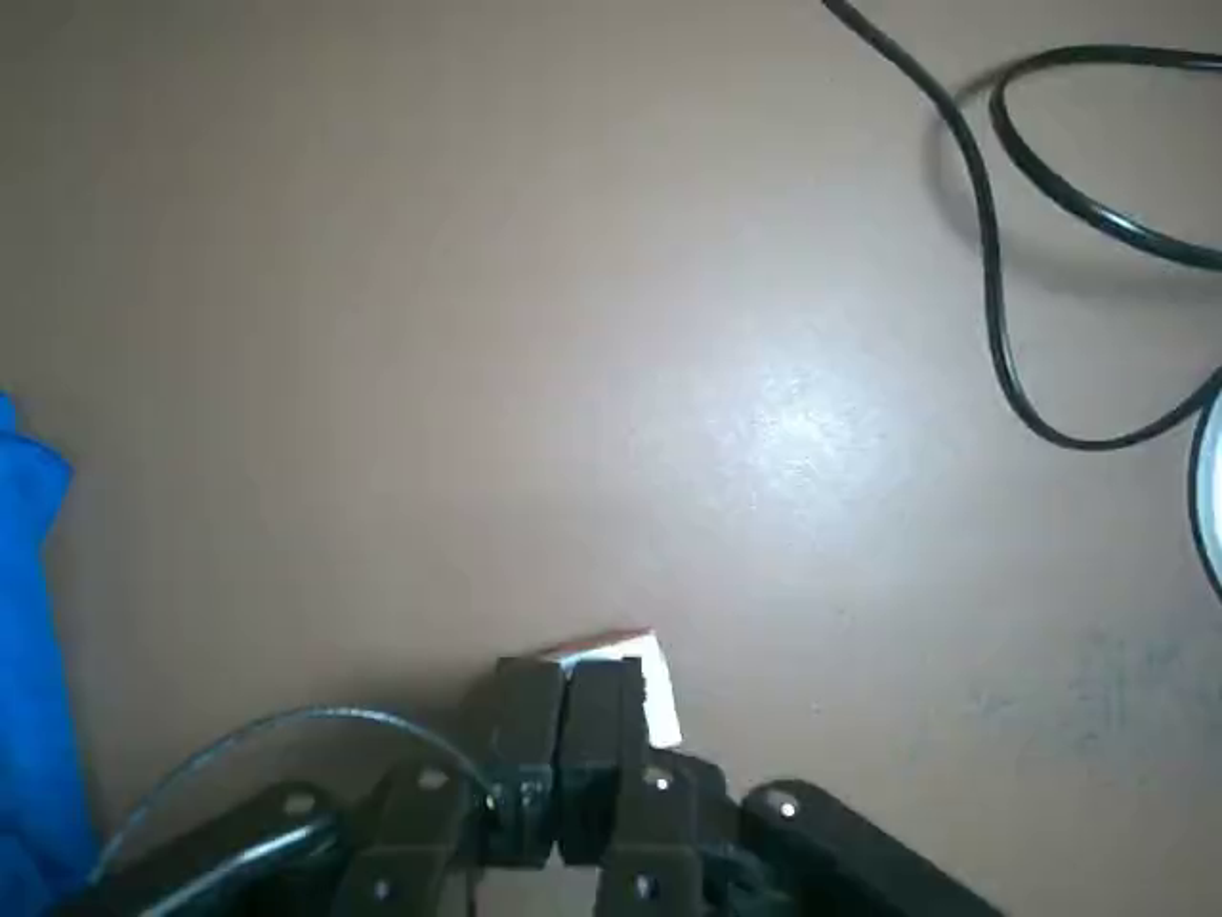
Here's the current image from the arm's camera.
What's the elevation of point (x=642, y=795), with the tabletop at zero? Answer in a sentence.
It's 15.0 centimetres up.
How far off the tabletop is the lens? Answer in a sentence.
It's 24.9 centimetres up.
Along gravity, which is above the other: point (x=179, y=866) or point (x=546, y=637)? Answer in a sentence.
It's point (x=179, y=866).
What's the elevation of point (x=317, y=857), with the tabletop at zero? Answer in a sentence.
It's 15.6 centimetres up.
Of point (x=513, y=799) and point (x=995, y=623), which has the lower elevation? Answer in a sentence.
Point (x=995, y=623) is lower.
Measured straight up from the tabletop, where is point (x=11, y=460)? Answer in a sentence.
Its height is 1.6 centimetres.
